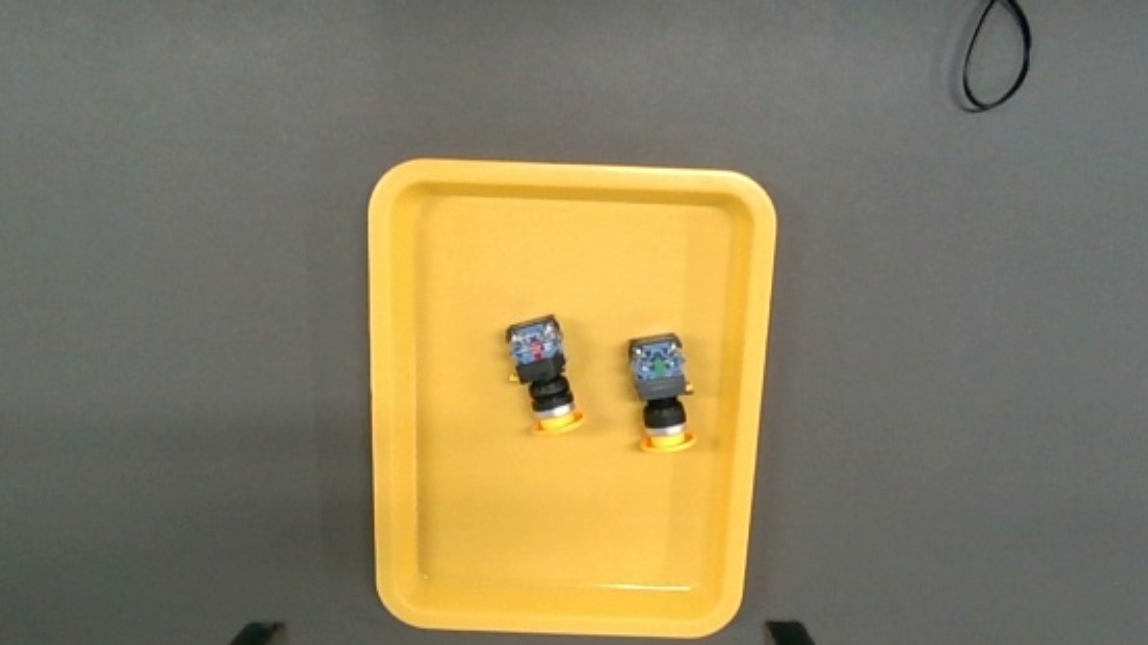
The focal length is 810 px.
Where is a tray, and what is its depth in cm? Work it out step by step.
Pixel: (579, 531)
Endpoints: (558, 630), (575, 165)
Apparent span = √((575 − 558)² + (630 − 165)²) = 465 px
Real span ≈ 33.1 cm
Distance = focal length × real span ÷ apparent span = 810 × 33.1 ÷ 465 = 57.7 cm
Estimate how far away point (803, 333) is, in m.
0.562
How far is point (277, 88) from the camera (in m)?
0.532
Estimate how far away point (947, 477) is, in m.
0.584
